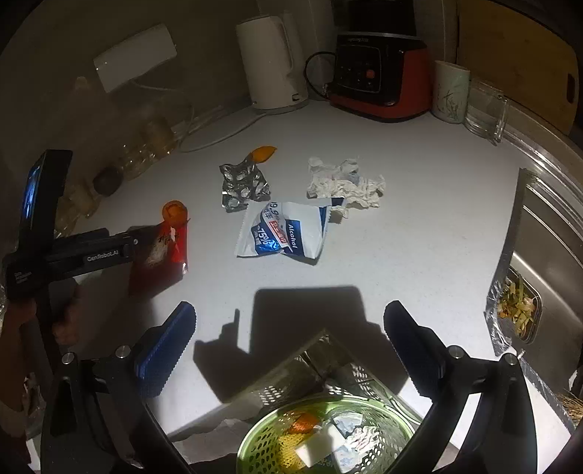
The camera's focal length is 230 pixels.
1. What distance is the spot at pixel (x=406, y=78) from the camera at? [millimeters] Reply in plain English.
The estimated depth of the spot at pixel (x=406, y=78) from the camera is 320 millimeters.
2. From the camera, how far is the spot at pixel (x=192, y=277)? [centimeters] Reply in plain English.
In camera coordinates, the spot at pixel (x=192, y=277) has a depth of 23.6 centimeters.
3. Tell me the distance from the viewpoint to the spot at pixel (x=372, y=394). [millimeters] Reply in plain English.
The z-distance from the camera to the spot at pixel (x=372, y=394) is 139 millimeters.
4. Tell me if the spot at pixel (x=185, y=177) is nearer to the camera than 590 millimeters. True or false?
True
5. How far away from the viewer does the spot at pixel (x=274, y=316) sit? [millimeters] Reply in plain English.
The estimated depth of the spot at pixel (x=274, y=316) from the camera is 195 millimeters.
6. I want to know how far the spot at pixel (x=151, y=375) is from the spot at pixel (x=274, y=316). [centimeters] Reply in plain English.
The segment joining the spot at pixel (x=151, y=375) and the spot at pixel (x=274, y=316) has a length of 14.2 centimeters.
